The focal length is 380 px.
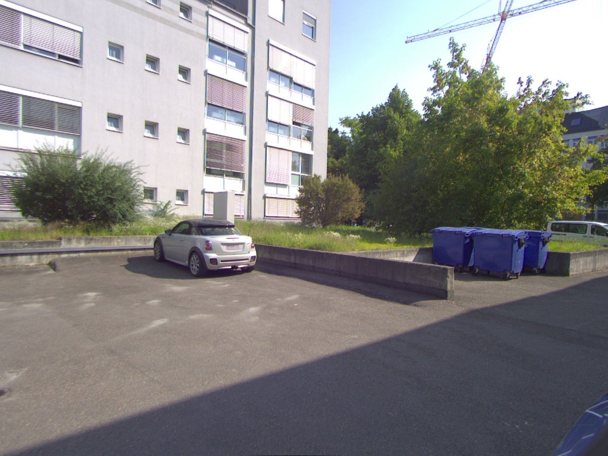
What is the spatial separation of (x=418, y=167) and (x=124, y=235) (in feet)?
40.6

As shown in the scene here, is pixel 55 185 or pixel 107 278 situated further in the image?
pixel 55 185

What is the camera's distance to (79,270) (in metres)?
9.28

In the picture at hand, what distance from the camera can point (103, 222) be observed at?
40.5 feet

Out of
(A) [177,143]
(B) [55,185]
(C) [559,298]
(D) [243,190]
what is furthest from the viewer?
(D) [243,190]

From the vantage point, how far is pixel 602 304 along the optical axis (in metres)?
7.47

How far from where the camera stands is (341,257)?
9.00m

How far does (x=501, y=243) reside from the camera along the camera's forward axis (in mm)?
10597

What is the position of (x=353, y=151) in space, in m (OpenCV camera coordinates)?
(4.48, -6.67, 34.01)

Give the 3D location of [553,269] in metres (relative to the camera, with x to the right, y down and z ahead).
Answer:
(7.84, 1.27, 12.04)

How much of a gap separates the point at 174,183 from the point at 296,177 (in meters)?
9.07

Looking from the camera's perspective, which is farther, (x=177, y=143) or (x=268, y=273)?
(x=177, y=143)

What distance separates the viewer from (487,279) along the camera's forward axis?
10078mm

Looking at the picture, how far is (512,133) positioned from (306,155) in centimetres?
1616

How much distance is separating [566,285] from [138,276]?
35.1 ft

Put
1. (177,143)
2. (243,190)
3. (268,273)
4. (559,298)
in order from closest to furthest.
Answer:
(559,298)
(268,273)
(177,143)
(243,190)

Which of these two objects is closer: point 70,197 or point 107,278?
point 107,278

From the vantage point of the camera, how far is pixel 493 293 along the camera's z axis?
8093 millimetres

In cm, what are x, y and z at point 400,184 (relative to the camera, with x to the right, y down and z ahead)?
(448, -197, 1764)

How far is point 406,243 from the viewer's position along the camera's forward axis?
1336 cm

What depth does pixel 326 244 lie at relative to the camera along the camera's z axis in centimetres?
1026

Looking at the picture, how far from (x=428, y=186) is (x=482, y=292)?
8756mm

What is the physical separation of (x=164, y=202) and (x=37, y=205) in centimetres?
715
